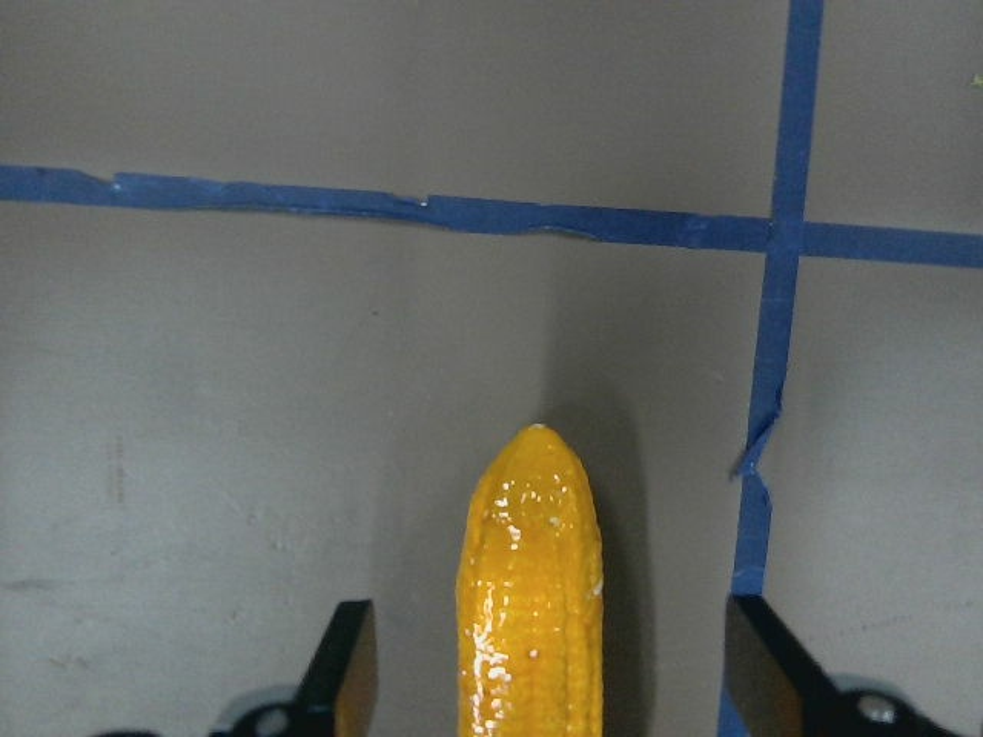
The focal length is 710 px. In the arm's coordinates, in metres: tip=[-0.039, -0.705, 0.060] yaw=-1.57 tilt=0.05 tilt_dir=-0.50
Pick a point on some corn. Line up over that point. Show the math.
Corn: at (530, 579)
Spot straight below the gripper: (539, 590)
Error right in the picture ~ -0.003 m
Error up in the picture ~ 0.002 m
Picture right, in the arm's axes = (cos(yaw), sin(yaw)) = (cos(-1.57), sin(-1.57)) = (0.001, -1.000)
Picture up, in the arm's axes = (-sin(yaw), cos(yaw)) = (1.000, 0.001)
Move = error right * picture right + error up * picture up = -0.003 * (0.001, -1.000) + 0.002 * (1.000, 0.001) = (0.002, 0.003) m
New position = tip + move = (-0.039, -0.705) + (0.002, 0.003) = (-0.037, -0.702) m
Distance to move = sqrt(0.002**2 + 0.003**2) = 0.004 m
Lined up already (within 0.02 m)? 0.004 < 0.02, so yes
